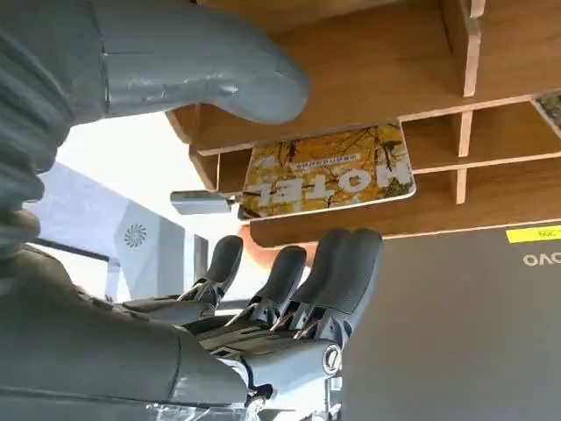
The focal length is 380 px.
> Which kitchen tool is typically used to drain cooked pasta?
A colander
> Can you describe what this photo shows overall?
A grey robotic hand with several dark-tipped fingers is seen up close, near some brown wooden shelving. The view appears upside down, and a dark grey panel fills the lower right.
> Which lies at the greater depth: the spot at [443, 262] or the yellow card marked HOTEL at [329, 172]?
the spot at [443, 262]
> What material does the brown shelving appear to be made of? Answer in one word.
Wood
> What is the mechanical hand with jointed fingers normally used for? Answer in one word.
Grasping
